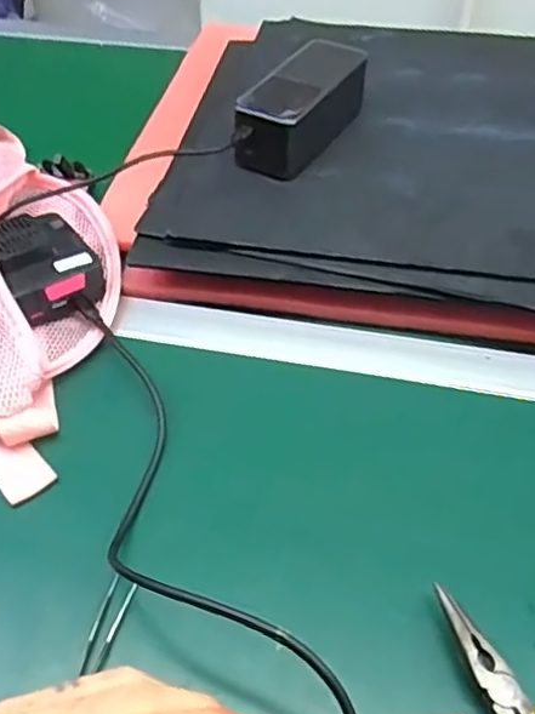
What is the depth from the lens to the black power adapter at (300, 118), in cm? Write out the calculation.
Edges: (240, 165), (358, 48)
True span across the view: about 13.1 cm
Apparent span = sqrt((358 - 240)^2 + (165 - 48)^2) = 166 px
Focal length: about 710 px
Distance = focal length * true span / apparent span = 710 * 13.1 / 166 = 56.0 cm
